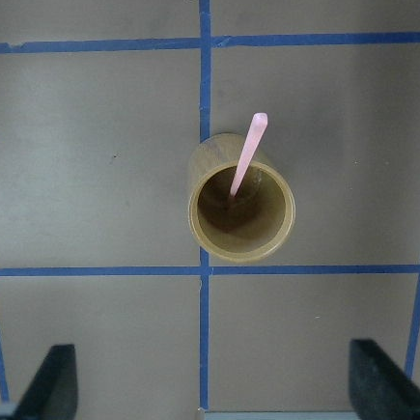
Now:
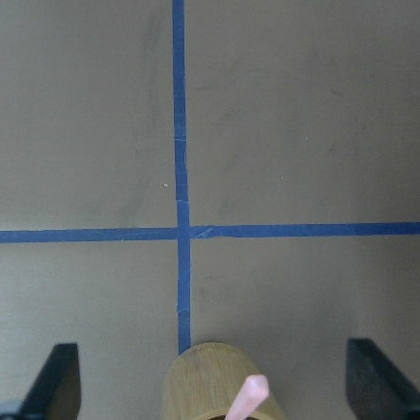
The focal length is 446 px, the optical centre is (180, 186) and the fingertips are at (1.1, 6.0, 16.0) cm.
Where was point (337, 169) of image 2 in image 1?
out of view
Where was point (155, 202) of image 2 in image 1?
[181, 14]
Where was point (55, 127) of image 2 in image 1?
out of view
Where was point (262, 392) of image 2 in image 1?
[264, 121]
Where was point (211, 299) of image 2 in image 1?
[228, 99]
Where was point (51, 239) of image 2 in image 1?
[93, 49]
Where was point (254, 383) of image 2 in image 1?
[258, 117]
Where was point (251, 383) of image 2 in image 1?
[256, 117]
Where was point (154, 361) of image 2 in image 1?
[180, 148]
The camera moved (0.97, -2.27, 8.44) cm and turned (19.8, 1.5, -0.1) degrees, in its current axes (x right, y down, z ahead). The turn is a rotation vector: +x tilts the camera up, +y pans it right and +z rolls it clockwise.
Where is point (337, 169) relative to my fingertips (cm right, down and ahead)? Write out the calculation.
Match in image 1: out of view, so can't triangulate
Estimated depth ≈ 36.9 cm
Right of the camera = (x - centre x) · depth / focal length = (337 - 180) · 36.9 / 446 = 13.0 cm
Down from the camera = (y - centre y) · depth / focal length = (169 - 186) · 36.9 / 446 = -1.4 cm
From the fingertips = (right, down, depth) - fingertips = (13.0, -1.4, 36.9) - (1.1, 6.0, 16.0) = (11.9, -7.4, 20.9) cm
Between the fingers? no
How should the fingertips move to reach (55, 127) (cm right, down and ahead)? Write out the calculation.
Match in image 1: out of view, so can't triangulate
Estimated depth ≈ 37.2 cm
Right of the camera = (x - centre x) · depth / focal length = (55 - 180) · 37.2 / 446 = -10.4 cm
Down from the camera = (y - centre y) · depth / focal length = (127 - 186) · 37.2 / 446 = -4.9 cm
From the fingertips = (right, down, depth) - fingertips = (-10.4, -4.9, 37.2) - (1.1, 6.0, 16.0) = (-11.5, -10.9, 21.2) cm
Between the fingers? no
